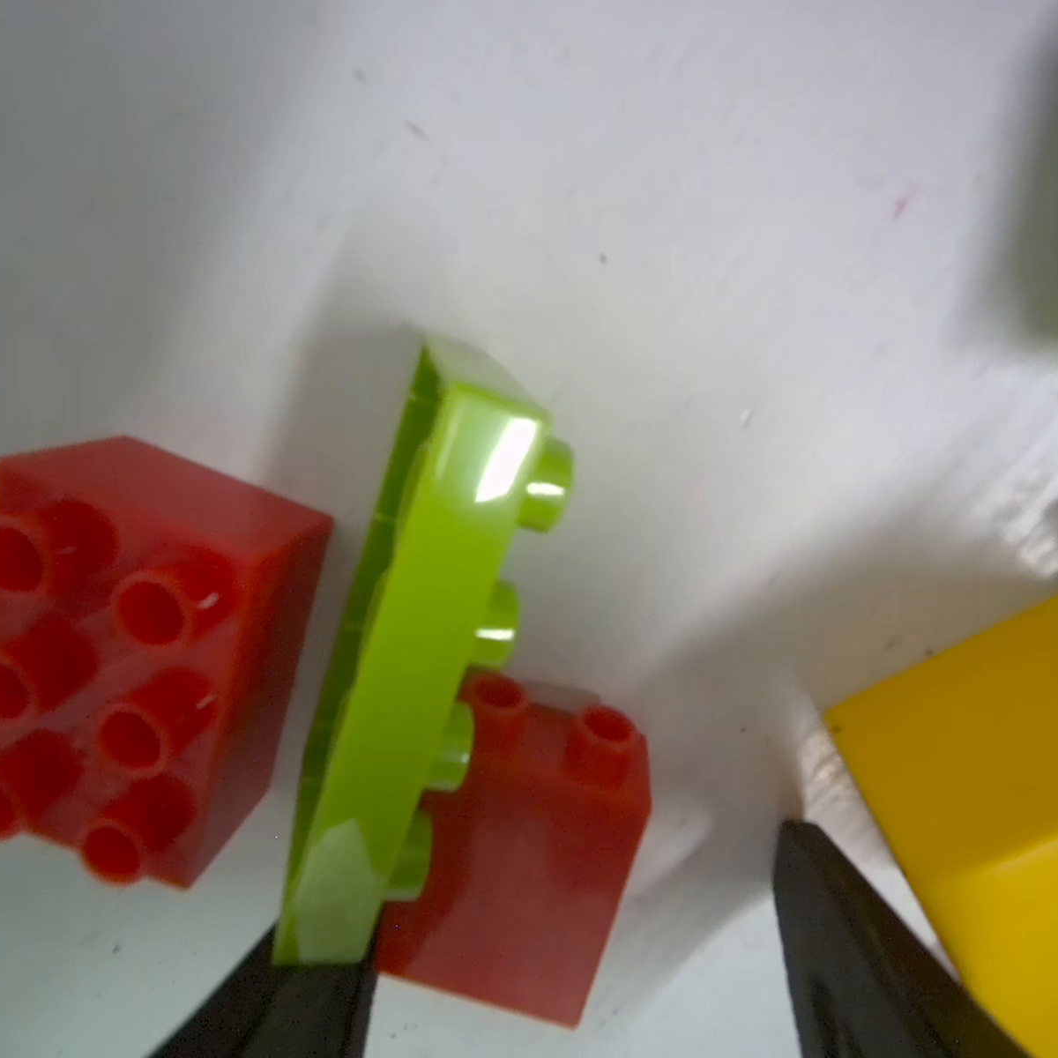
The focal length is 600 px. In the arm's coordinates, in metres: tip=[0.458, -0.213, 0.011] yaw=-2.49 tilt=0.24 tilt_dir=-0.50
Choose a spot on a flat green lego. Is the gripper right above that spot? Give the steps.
Flat green lego: pixel (394, 659)
Spot straight below the gripper: (581, 865)
Error right in the image: about -0.015 m
Error up in the image: about 0.047 m
Image right, in the arm's axes = (cos(yaw), sin(yaw)) = (cos(-2.49), sin(-2.49)) = (-0.795, -0.606)
Image up, in the arm's axes = (-sin(yaw), cos(yaw)) = (0.606, -0.795)
Move = error right * image right + error up * image up = -0.015 * (-0.795, -0.606) + 0.047 * (0.606, -0.795) = (0.040, -0.028) m
Target = tip + move = (0.458, -0.213) + (0.040, -0.028) = (0.498, -0.241) m
Length of the move = sqrt(0.040^2 + (-0.028)^2) = 0.049 m
Lined up (within 0.02 m)? 0.049 >= 0.02, so no
